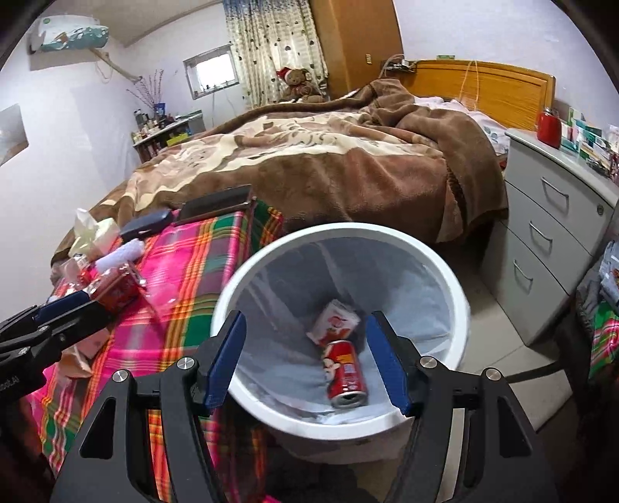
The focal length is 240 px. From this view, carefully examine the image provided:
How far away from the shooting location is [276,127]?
43.54 inches

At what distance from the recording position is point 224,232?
344mm

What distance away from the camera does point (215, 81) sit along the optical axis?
1.976 metres

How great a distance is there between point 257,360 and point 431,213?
0.563 m

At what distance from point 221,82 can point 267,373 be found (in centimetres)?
282.2

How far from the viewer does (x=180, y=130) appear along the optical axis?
2015mm

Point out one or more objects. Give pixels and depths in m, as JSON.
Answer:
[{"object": "white trash bin", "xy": [445, 279], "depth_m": 0.199}, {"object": "red-and-white carton", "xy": [337, 321], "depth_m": 0.320}, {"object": "red can", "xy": [346, 373], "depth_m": 0.266}]

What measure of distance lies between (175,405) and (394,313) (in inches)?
10.93

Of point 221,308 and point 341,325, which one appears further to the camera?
point 341,325

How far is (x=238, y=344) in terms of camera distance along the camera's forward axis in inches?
4.02

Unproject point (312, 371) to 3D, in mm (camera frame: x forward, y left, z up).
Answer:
(295, -12, -153)

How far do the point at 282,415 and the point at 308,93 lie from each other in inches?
99.58

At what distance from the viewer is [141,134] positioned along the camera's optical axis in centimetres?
184.8

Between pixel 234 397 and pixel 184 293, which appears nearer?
pixel 234 397

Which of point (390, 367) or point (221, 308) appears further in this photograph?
point (221, 308)

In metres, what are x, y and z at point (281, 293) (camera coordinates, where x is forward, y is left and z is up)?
(0.307, 0.029, -0.046)

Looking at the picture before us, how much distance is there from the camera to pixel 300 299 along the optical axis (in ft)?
1.084

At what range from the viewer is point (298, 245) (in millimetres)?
296
